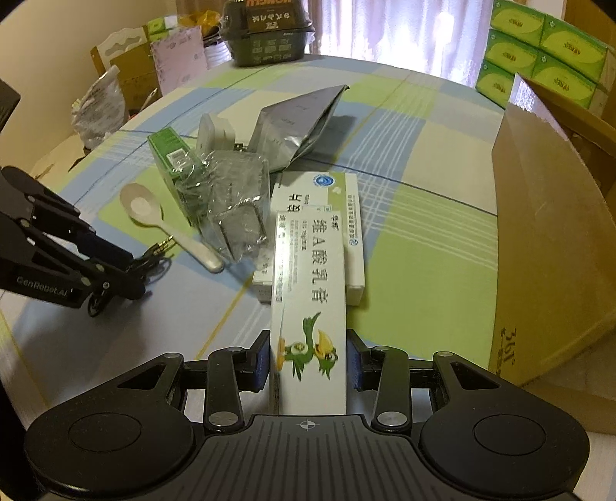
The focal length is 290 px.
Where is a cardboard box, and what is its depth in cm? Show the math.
Pixel: (308, 312)
Opposite edges: (271, 311), (345, 312)
Apparent span = √((345 - 271)² + (312 - 311)²) = 74 px
Real span ≈ 3.5 cm
Distance = focal length · real span / apparent span = 290 · 3.5 / 74 = 13.7 cm
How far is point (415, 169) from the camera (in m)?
0.291
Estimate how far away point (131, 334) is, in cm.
18.5
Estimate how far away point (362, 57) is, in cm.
119.8
